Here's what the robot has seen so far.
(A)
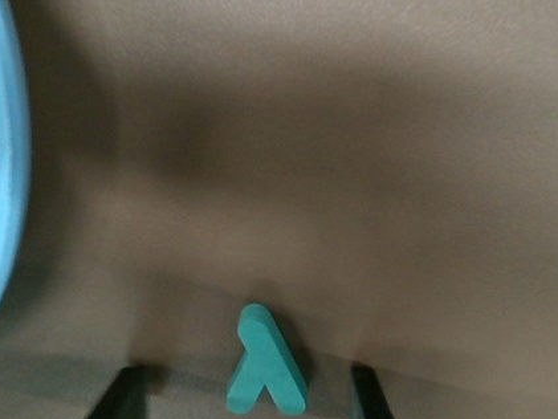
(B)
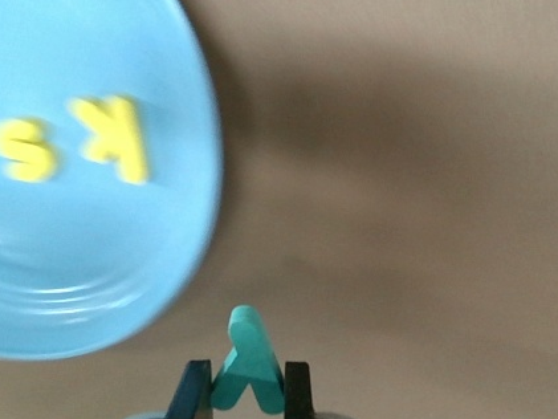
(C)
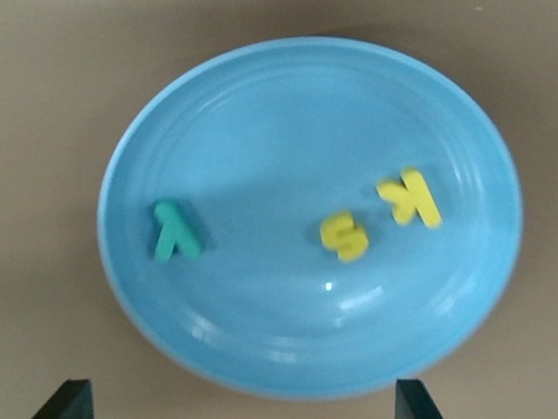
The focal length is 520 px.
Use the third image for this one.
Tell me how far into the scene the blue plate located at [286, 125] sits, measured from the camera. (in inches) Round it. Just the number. 9
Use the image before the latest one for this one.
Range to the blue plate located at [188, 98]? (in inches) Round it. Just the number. 7
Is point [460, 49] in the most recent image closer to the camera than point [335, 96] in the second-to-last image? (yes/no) No
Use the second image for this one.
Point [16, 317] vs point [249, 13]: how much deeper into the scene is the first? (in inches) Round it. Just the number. 2
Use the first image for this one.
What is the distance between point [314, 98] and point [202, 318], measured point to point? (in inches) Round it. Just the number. 3
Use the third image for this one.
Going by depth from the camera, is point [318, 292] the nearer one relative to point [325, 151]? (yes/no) No
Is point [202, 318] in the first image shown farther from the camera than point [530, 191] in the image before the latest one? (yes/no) No
